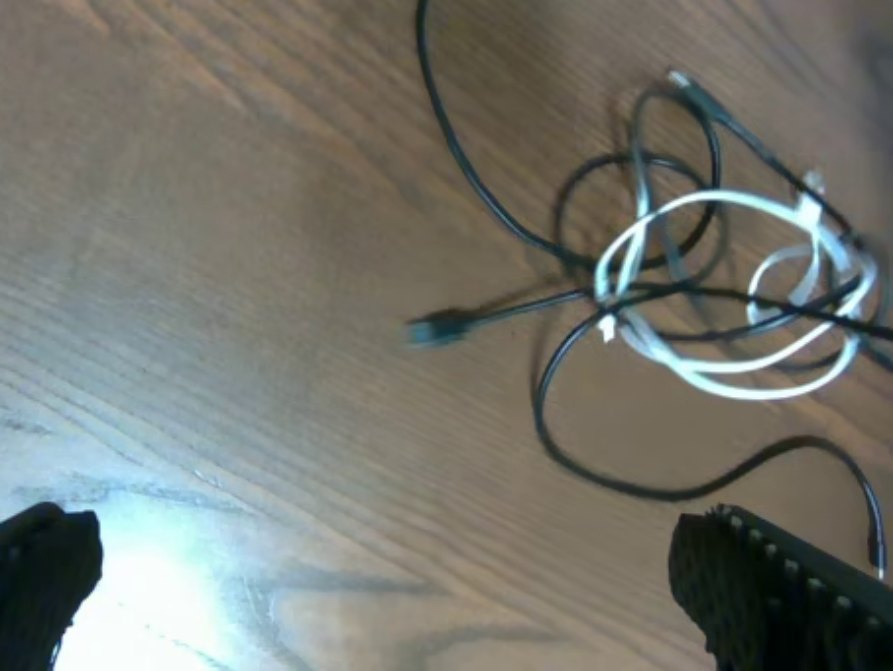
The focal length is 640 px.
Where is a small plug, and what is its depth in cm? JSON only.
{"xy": [439, 327], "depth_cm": 34.9}
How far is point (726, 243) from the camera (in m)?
0.394
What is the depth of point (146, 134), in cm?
31.0
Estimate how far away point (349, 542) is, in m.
0.339
